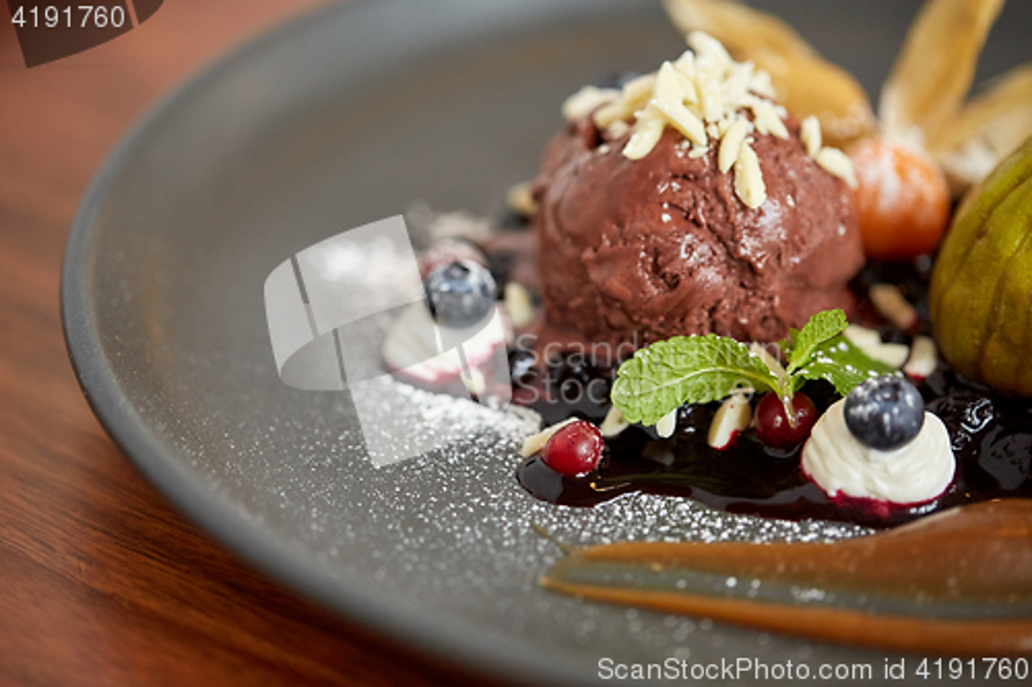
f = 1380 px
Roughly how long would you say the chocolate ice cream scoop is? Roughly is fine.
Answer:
about 2 inches
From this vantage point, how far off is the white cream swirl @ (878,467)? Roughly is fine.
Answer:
about 8 inches
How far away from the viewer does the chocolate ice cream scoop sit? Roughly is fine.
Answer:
about 9 inches
